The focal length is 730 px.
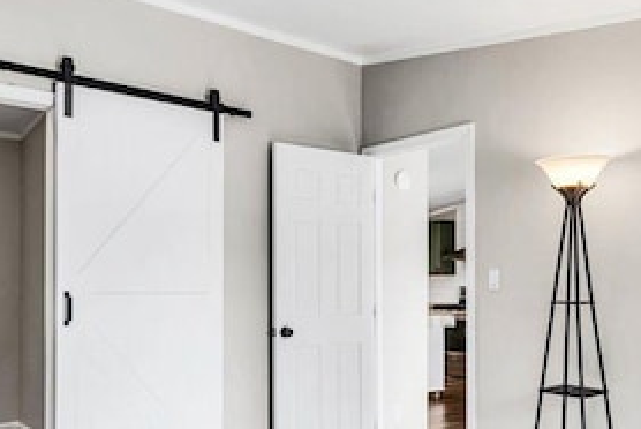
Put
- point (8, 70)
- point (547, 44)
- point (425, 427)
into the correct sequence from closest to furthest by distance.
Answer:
1. point (8, 70)
2. point (547, 44)
3. point (425, 427)

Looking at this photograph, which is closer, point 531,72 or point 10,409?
point 531,72

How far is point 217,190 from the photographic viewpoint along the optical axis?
163 inches

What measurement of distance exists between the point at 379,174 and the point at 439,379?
3390mm

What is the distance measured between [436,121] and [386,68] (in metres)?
0.60

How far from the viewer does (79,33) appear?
12.0 feet

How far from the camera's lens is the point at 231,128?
4.26 meters

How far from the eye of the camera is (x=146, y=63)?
3.91 m

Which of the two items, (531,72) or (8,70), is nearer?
(8,70)

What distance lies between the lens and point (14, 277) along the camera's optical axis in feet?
19.3

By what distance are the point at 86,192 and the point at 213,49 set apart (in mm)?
1154

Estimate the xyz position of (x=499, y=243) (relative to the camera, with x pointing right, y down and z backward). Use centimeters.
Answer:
(99, 17, -409)

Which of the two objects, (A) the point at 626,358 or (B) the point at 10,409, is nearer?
(A) the point at 626,358

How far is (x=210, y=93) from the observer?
415cm

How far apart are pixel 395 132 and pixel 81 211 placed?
2.09 m

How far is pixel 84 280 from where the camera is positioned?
3.57m

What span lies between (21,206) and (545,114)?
13.7 ft

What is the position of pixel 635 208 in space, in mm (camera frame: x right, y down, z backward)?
(1508, -18, -3582)

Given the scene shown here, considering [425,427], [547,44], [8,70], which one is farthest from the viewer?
[425,427]

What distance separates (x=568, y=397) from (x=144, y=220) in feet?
7.77

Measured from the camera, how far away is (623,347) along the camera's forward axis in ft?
11.7

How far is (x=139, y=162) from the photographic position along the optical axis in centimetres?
381

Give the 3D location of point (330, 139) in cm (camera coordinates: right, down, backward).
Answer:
(6, -47, -477)
